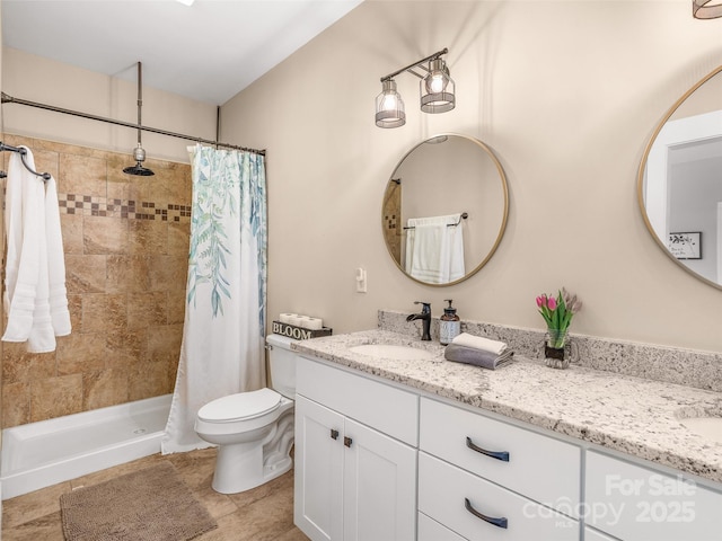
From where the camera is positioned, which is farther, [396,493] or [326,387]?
[326,387]

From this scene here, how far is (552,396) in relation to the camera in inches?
39.1

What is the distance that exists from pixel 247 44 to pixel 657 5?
7.37 ft

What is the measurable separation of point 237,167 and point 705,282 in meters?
2.59

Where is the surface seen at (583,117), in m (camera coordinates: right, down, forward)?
(0.78, -0.53, 1.33)

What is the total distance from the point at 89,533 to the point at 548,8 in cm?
291

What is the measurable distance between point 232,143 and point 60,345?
2.02m

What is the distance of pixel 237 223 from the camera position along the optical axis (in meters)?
2.70

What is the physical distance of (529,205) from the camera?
1474 mm

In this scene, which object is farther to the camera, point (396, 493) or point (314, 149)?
point (314, 149)

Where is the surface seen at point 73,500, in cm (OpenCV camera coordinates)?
(-148, 119, 195)

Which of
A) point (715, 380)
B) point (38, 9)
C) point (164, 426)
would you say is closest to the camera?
point (715, 380)

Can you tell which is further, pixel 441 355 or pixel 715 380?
pixel 441 355

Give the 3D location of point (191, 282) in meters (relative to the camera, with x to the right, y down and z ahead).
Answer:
(-1.12, 0.08, 2.52)

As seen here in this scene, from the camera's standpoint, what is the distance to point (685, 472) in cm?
69

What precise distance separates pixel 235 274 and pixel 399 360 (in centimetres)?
162

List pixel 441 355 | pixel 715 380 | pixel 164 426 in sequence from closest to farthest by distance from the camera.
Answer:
pixel 715 380, pixel 441 355, pixel 164 426

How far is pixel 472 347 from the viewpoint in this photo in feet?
4.28

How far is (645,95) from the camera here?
1.20 m

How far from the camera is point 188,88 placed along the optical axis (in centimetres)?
313

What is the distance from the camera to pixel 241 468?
207 cm

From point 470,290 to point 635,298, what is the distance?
1.96 feet

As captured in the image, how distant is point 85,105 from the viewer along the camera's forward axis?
2.85 metres
